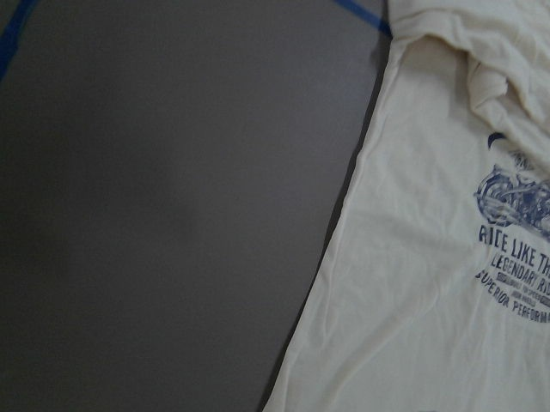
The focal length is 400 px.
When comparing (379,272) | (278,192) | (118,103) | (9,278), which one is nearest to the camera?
(9,278)

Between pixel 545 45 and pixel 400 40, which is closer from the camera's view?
pixel 400 40

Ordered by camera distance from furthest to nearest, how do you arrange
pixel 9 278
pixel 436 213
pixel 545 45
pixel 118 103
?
pixel 545 45
pixel 436 213
pixel 118 103
pixel 9 278

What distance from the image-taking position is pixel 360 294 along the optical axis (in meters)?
0.313

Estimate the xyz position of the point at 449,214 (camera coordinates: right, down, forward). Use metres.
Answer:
(0.152, 0.005, 0.351)

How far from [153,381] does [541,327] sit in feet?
1.193

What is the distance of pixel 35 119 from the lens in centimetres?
23.0

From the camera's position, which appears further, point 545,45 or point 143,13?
point 545,45

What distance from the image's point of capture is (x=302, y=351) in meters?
0.292

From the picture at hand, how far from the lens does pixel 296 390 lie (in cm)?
28.6

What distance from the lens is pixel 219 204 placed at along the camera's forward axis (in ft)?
0.896

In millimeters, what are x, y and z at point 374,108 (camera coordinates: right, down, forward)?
(80, -81, 326)

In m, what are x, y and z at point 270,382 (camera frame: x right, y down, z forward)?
(-0.004, 0.124, 0.283)

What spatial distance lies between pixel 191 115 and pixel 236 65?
0.162 feet

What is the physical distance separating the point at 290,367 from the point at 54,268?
0.557ft

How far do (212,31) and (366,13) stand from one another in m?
0.133

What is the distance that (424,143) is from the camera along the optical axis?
34.5 centimetres

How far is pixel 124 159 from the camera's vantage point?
24.8 cm

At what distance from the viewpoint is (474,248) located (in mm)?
358

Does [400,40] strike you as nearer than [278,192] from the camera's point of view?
No

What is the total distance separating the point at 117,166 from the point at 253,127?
0.096 m

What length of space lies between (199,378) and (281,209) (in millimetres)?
128

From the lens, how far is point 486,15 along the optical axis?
1.120 feet
